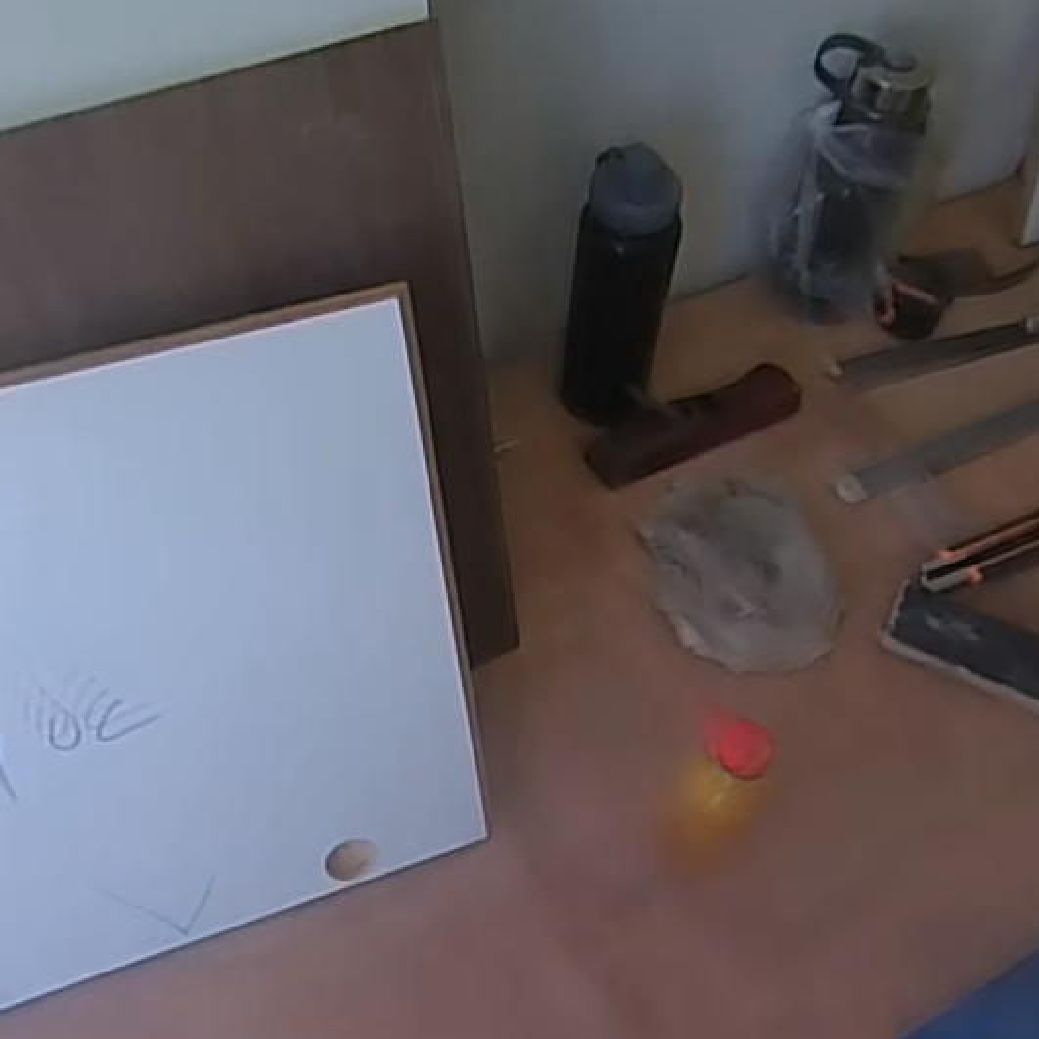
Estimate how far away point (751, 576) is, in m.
0.907
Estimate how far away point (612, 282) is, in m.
0.882
